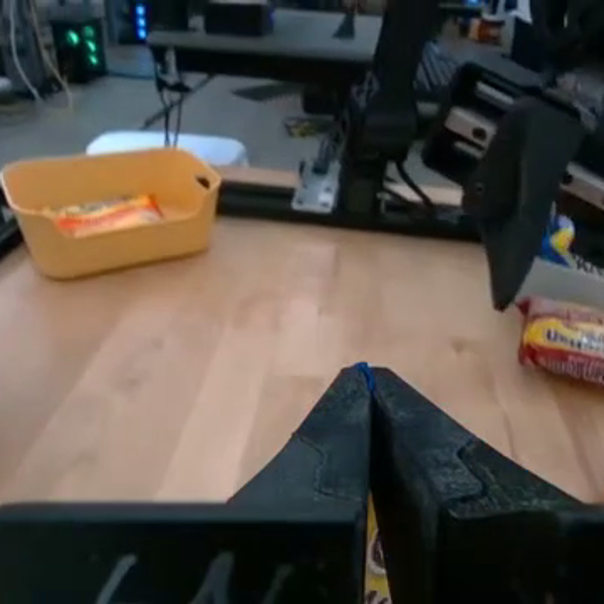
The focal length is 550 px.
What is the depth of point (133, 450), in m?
0.363
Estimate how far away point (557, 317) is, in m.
0.470
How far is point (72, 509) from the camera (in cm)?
3.5
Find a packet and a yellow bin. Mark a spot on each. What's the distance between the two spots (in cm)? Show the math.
Packet: at (591, 344), depth: about 44.1 cm
Yellow bin: at (47, 183), depth: about 58.1 cm
Offset across the image: about 53.8 cm
Depth offset = 58.1 - 44.1 = 14.0 cm
Straight-line distance = sqrt(offset across the image^2 + depth offset^2) = sqrt(53.8^2 + 14.0^2) = 55.6 cm
